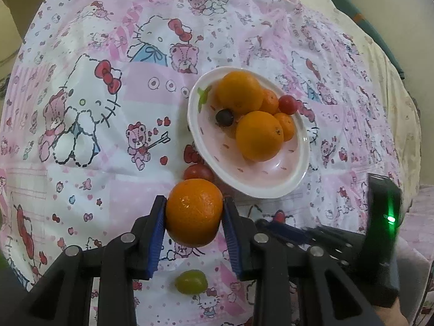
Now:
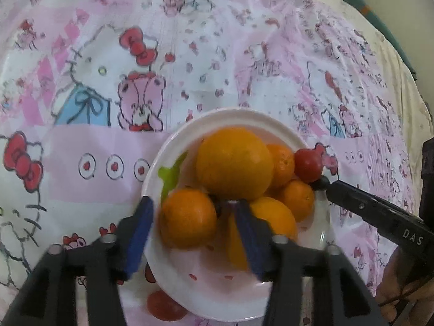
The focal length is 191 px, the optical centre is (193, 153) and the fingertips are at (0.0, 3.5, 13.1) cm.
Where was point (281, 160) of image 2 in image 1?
[268, 95]
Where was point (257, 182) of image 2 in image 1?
[253, 101]
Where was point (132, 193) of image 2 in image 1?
[181, 102]
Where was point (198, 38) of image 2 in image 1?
[216, 29]
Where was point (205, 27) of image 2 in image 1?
[220, 23]
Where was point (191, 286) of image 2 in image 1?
[216, 162]
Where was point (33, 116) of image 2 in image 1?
[115, 55]
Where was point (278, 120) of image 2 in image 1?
[267, 79]
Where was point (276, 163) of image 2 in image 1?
[265, 96]
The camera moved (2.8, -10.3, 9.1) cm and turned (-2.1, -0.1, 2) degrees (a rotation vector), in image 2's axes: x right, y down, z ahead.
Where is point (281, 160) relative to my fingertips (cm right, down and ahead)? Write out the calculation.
Same point in image 1: (268, 95)
Lens distortion: too large to triangulate
Depth ≈ 15.8 cm
Right of the camera ≈ 7.9 cm
Down from the camera ≈ 0.6 cm
Offset = (right, down, depth) - fingertips = (7.9, 0.6, 15.8) - (0.0, 3.5, 13.1) = (7.9, -2.9, 2.7) cm
Between the fingers? no
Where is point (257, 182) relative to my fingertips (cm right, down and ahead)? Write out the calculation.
Same point in image 1: (253, 101)
Lens distortion: too large to triangulate
Depth ≈ 13.1 cm
Right of the camera ≈ 4.6 cm
Down from the camera ≈ 2.1 cm
Offset = (right, down, depth) - fingertips = (4.6, 2.1, 13.1) - (0.0, 3.5, 13.1) = (4.6, -1.4, 0.0) cm
Between the fingers? maybe
